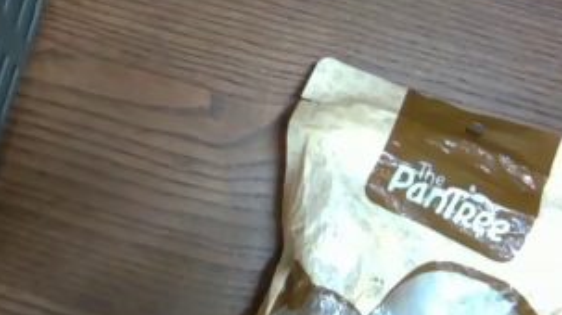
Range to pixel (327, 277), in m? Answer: 0.27 m.
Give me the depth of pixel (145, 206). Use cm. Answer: 29 cm.
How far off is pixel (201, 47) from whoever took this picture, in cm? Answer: 31 cm.
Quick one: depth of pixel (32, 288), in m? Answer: 0.28 m.
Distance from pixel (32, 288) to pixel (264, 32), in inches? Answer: 7 in.
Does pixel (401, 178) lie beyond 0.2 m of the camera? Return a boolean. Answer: True
